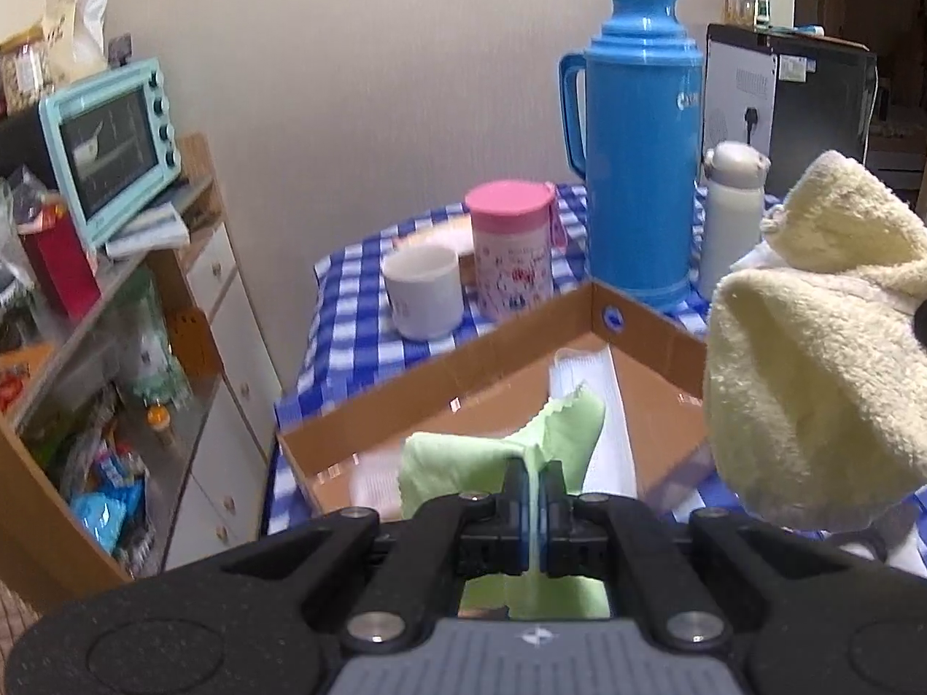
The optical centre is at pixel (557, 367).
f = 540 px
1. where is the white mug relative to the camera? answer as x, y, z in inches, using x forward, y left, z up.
(21.4, 4.4, 1.8)
